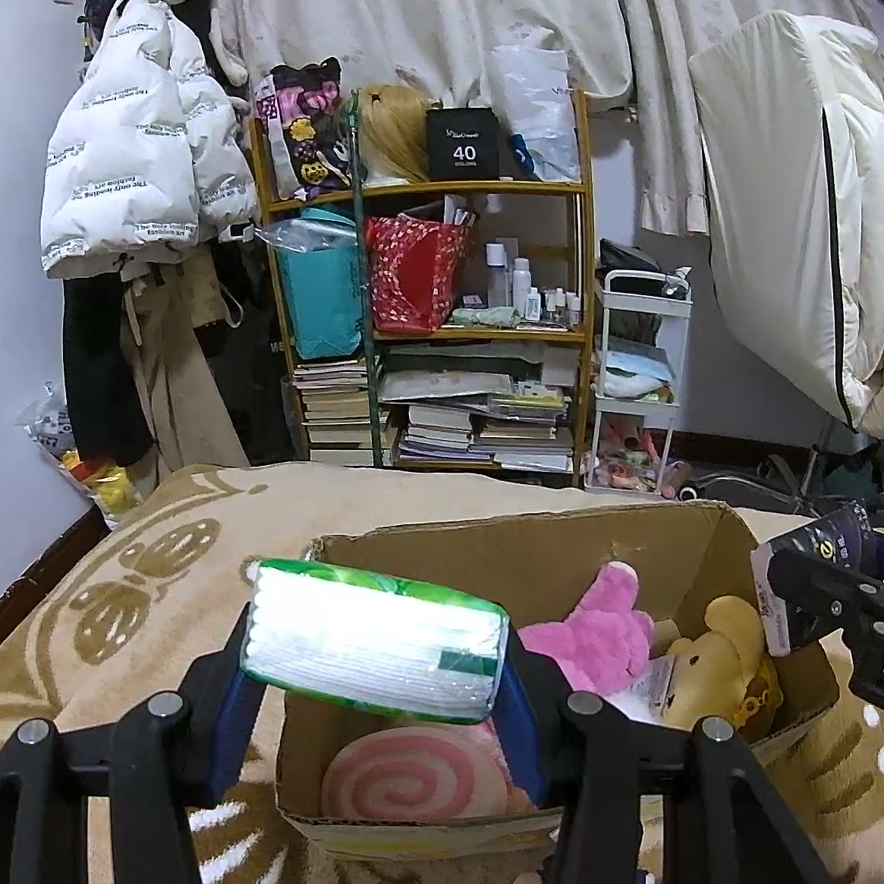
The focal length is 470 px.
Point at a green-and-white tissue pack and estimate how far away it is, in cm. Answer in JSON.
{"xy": [373, 640], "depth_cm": 8.8}
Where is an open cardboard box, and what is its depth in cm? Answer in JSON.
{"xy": [533, 545], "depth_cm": 23.6}
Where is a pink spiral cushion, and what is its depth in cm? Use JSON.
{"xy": [413, 781], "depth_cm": 16.7}
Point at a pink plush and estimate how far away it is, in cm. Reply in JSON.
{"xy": [594, 643], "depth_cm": 20.9}
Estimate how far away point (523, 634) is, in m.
0.218
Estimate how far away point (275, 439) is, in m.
1.185
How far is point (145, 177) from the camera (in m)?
0.580
